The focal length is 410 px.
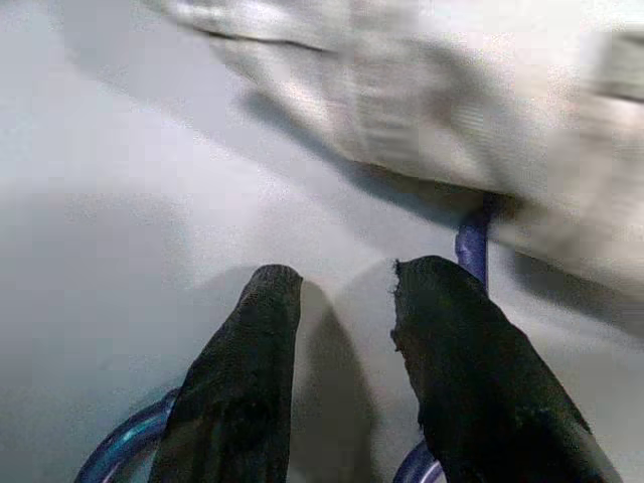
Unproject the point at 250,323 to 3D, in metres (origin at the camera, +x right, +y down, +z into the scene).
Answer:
(-0.014, 0.018, 0.081)

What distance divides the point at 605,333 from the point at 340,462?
0.238ft

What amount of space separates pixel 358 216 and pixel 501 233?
4.0cm

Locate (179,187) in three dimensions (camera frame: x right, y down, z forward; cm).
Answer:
(-4.1, -1.4, 11.8)

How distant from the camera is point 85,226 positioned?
116 mm

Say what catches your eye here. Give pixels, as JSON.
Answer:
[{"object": "blue hanger", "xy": [472, 252]}]

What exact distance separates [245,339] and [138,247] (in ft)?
0.185

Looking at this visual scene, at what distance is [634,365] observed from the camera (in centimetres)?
9.7

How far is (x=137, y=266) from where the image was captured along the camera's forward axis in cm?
11.2

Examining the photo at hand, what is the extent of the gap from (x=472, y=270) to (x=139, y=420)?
7.6 centimetres

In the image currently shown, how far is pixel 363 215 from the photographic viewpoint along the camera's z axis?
0.365 feet

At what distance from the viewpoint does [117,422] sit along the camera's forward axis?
0.325 ft

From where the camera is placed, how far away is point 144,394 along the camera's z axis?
100 mm

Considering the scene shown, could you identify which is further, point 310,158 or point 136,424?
point 310,158

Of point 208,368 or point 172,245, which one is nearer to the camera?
point 208,368

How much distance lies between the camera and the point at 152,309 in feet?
0.352

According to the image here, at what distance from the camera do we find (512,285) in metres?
0.102
